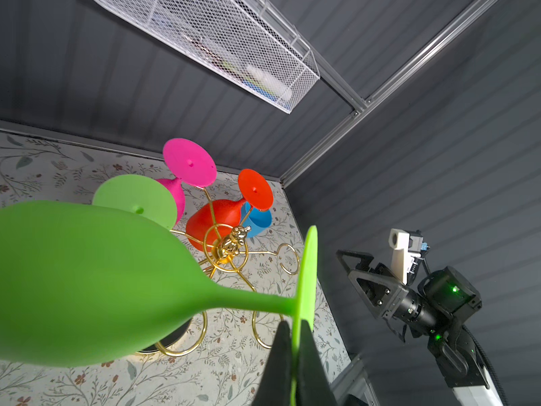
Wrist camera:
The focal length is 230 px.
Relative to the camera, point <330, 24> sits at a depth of 21 inches.
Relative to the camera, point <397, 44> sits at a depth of 25 inches.
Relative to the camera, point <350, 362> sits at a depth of 30 inches.
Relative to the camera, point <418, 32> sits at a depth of 25 inches.
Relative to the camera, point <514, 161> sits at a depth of 21 inches.
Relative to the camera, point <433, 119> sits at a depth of 27 inches.
